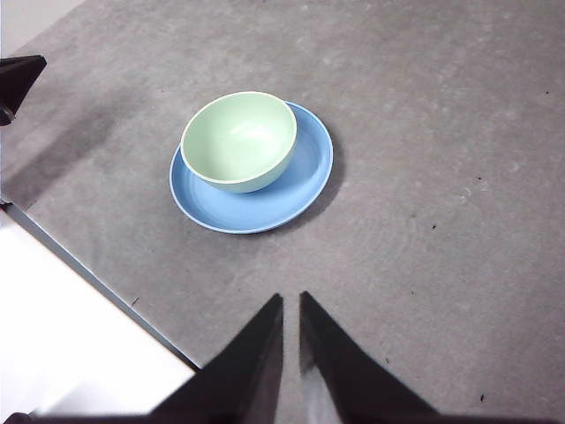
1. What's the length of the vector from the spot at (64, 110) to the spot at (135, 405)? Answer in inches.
Somewhere around 17.6 in.
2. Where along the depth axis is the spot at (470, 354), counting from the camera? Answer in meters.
The depth is 0.354 m.
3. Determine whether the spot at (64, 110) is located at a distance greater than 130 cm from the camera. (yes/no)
No
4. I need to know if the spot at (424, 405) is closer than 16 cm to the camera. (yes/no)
Yes
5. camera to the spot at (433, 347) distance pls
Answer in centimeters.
Somewhere near 36.1 cm.
